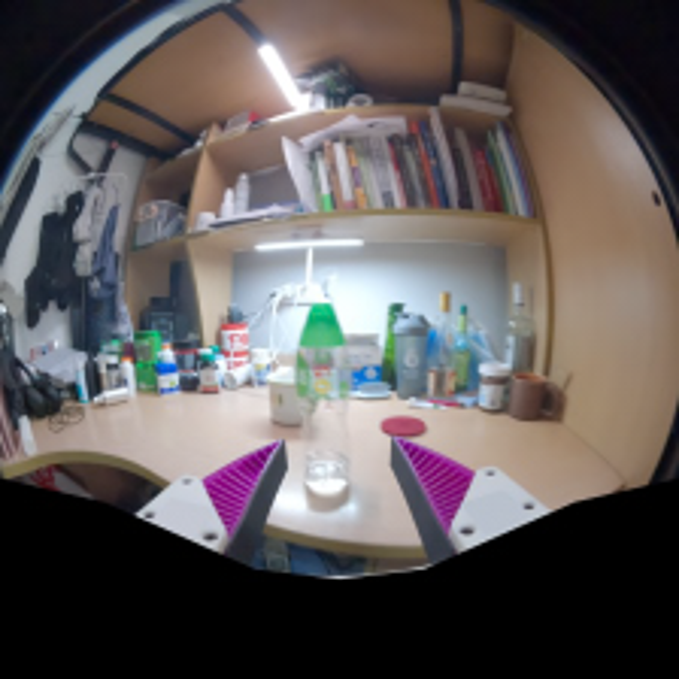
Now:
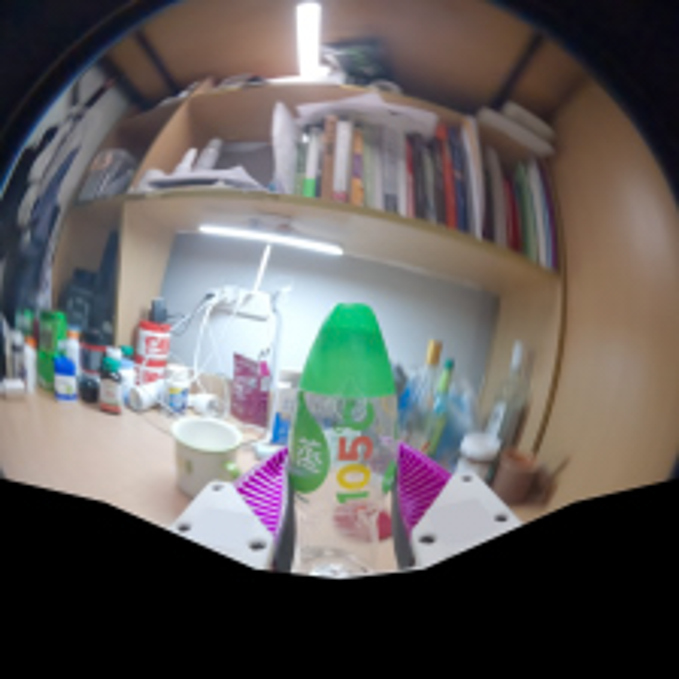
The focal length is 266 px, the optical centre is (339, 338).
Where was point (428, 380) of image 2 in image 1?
[447, 324]
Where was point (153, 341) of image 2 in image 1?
[235, 336]
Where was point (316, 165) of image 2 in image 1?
[327, 183]
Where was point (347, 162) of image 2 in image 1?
[348, 176]
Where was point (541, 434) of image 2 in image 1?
[549, 357]
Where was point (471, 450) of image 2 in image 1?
[487, 373]
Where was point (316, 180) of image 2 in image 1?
[331, 195]
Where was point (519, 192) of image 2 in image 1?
[492, 157]
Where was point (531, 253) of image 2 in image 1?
[510, 207]
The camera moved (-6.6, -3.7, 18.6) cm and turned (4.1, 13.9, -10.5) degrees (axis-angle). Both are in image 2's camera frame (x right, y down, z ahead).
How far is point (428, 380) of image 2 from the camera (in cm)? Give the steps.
Match in image 1: (447, 324)
Lens distortion: small
Without the rotation = (447, 324) rotated by (-4.1, -13.9, 10.5) degrees = (377, 356)
Shift in x = 377 - 428 = -51 px
Pixels from centre = 377 - 339 = 38 px
Depth = (focal length * move right - pixels from centre * move ahead) / shift = (266 * (-6.6) - 38 * 18.6) / (-51) = (-1755.6 - 706.8) / (-51) = -2462.4 / (-51) = 48.3 cm
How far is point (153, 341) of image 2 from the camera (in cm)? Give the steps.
Match in image 1: (235, 336)
Lens distortion: too large to triangulate
Depth: about 53.9 cm
